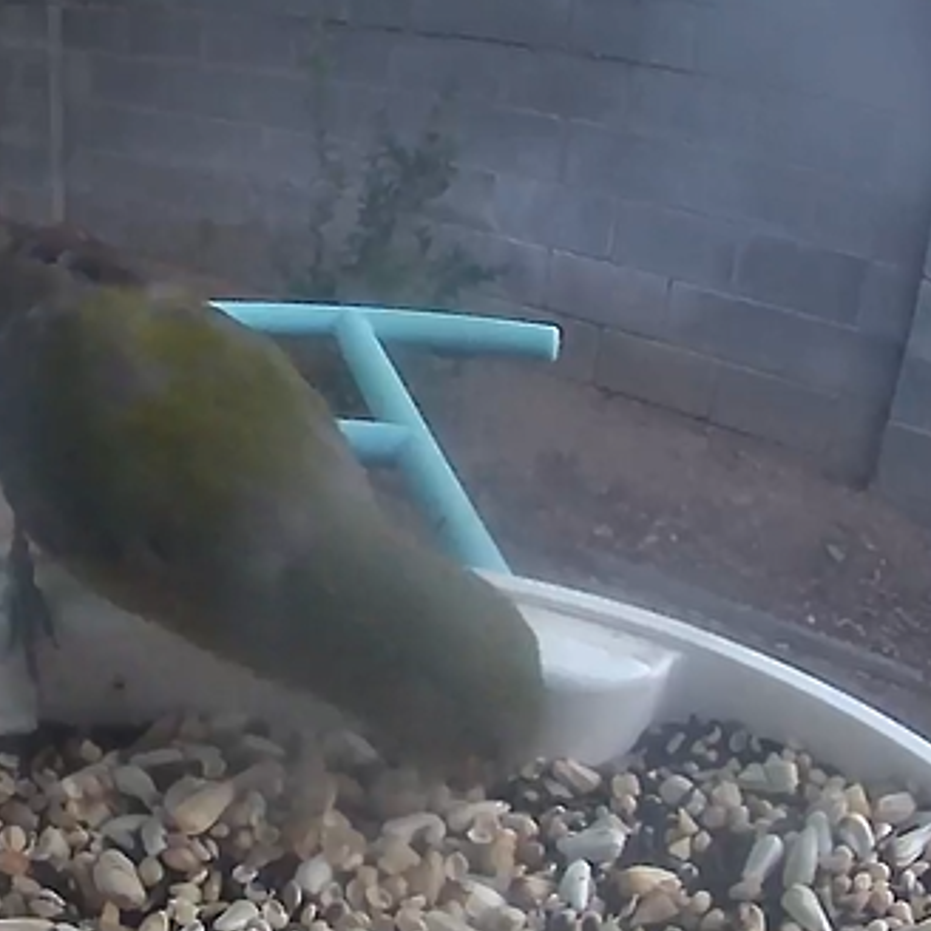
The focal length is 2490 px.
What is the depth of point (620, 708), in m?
2.49
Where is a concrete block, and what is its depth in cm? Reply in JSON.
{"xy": [779, 342], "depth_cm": 405.8}
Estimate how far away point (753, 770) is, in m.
2.49
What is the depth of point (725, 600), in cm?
394.2
